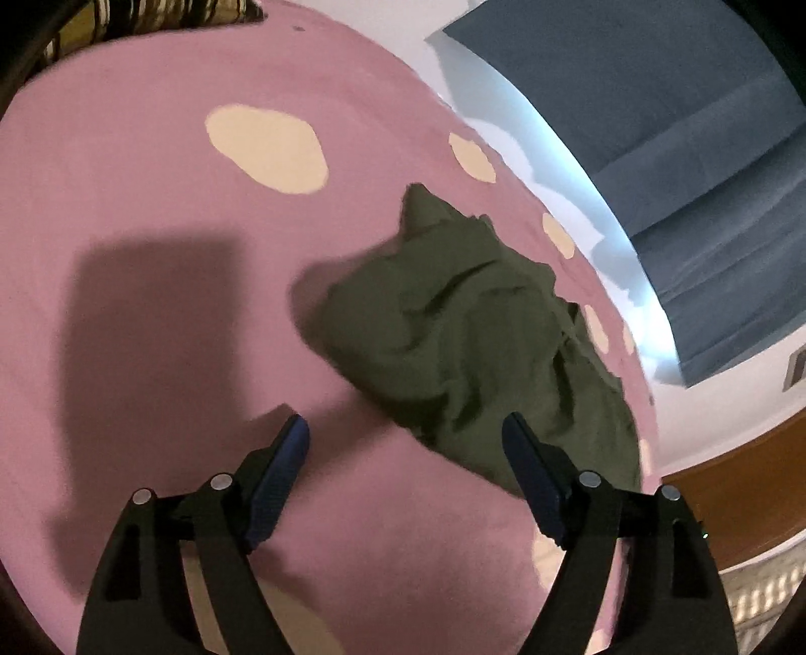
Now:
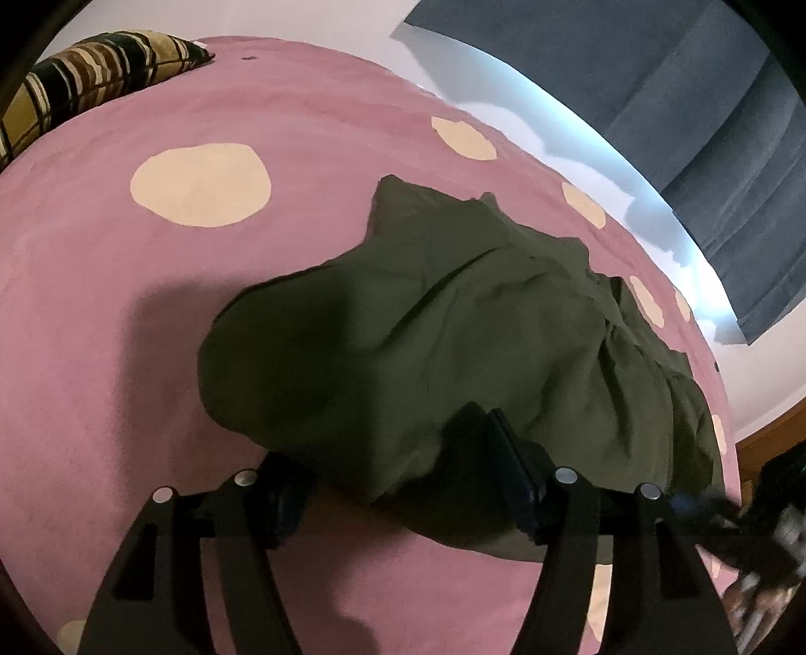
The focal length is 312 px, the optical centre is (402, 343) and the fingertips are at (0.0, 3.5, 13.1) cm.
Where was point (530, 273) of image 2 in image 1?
[515, 286]
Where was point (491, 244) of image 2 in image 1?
[489, 258]
